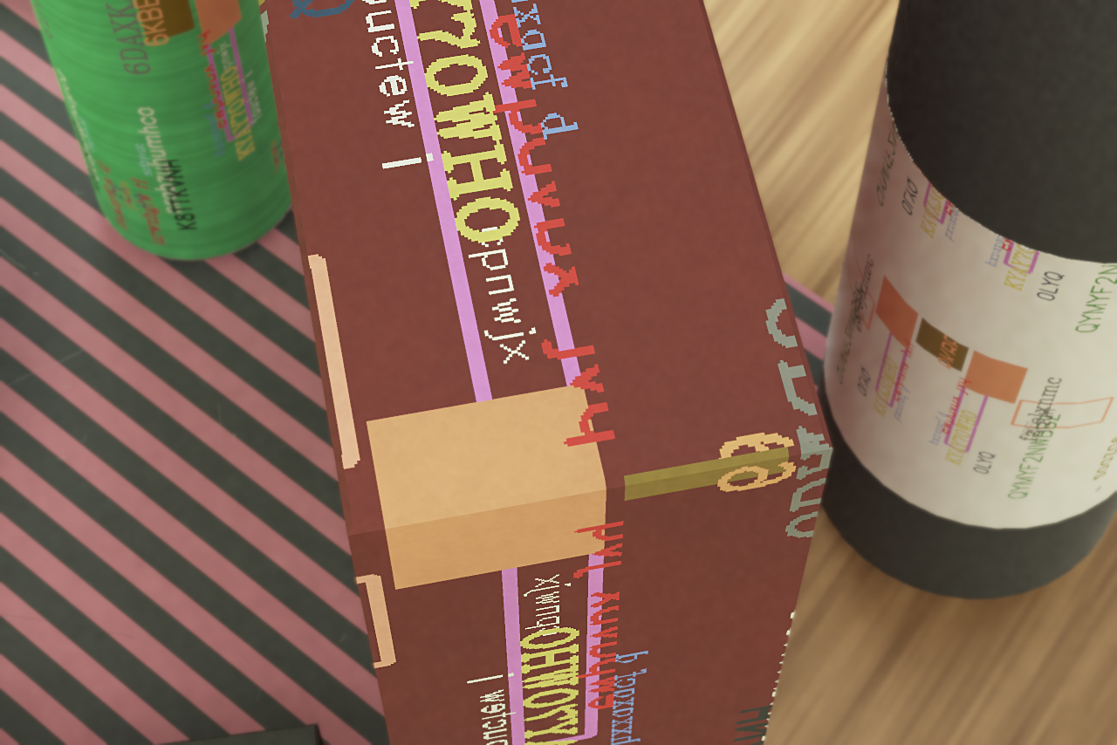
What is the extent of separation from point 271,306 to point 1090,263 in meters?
0.238

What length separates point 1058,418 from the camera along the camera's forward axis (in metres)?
0.438

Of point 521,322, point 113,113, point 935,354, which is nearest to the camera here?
point 521,322

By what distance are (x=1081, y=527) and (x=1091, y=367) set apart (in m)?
0.085

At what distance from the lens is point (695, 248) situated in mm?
246

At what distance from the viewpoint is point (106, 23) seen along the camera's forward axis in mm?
475

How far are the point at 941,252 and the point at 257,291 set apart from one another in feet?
0.696

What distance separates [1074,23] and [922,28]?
3.3 cm

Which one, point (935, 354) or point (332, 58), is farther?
point (935, 354)

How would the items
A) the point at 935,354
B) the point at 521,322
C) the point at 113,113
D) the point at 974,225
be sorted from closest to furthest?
the point at 521,322
the point at 974,225
the point at 935,354
the point at 113,113

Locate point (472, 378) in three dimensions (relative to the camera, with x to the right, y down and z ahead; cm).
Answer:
(-0.9, 0.1, 23.8)

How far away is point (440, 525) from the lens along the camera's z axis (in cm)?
23.3

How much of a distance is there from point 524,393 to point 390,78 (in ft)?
0.147

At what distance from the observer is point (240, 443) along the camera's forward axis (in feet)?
1.769

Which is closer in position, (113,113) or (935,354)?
(935,354)

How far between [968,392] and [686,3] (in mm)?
193

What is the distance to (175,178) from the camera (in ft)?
1.729

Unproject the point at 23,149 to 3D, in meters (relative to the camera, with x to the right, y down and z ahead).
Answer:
(-0.141, -0.059, 0.581)

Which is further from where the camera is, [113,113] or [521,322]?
[113,113]

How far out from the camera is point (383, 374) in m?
0.239

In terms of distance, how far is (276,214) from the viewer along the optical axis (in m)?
0.561

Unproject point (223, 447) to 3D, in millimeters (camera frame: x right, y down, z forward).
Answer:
(-82, 18, 539)

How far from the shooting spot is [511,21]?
0.262 m
